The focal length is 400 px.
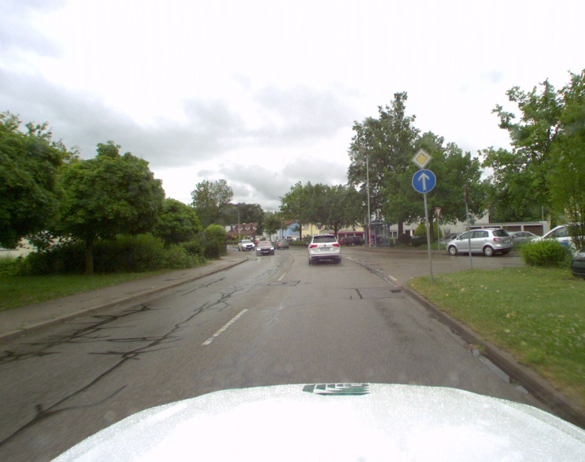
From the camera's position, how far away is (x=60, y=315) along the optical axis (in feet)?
29.7

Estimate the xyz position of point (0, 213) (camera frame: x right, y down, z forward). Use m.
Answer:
(-6.69, -0.39, 10.02)

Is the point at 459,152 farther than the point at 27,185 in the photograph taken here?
Yes

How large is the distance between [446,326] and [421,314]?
0.95 metres

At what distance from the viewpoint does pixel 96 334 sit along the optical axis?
22.8ft

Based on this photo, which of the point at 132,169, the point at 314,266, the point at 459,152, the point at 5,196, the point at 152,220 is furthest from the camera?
the point at 459,152

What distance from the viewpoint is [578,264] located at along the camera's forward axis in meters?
9.50

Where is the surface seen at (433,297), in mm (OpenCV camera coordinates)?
(2931, 1352, 8028)

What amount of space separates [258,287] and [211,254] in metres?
21.1

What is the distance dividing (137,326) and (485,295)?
6.39 metres

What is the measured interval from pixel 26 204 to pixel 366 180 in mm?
37503

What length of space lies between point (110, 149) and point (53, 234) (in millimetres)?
3986

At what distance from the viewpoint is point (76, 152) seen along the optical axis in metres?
19.0

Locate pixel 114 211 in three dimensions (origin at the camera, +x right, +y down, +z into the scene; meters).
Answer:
(-6.51, -0.70, 15.70)

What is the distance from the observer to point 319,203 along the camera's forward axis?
184 feet

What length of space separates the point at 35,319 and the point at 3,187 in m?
3.31

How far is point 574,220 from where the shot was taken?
12.1m

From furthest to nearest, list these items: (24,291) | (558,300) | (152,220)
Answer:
(152,220)
(24,291)
(558,300)

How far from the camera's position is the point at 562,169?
1214 centimetres

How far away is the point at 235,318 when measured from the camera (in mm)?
7743

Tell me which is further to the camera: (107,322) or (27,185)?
(27,185)

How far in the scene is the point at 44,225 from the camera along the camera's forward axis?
11480 mm

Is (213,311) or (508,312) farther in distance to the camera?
(213,311)
